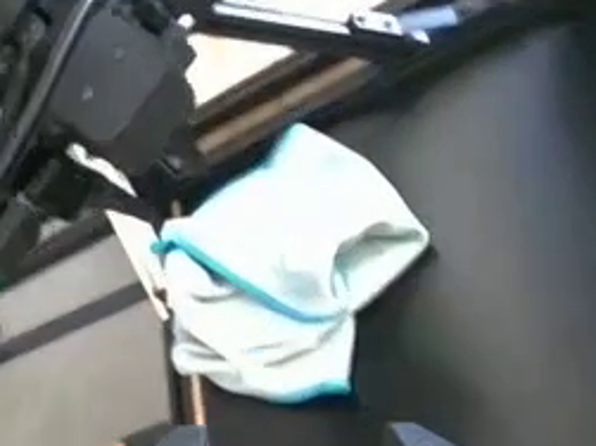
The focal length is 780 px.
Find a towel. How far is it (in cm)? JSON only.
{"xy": [305, 236], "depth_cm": 49.9}
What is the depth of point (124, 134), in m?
0.311
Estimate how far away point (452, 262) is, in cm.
48.5
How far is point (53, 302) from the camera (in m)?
2.036
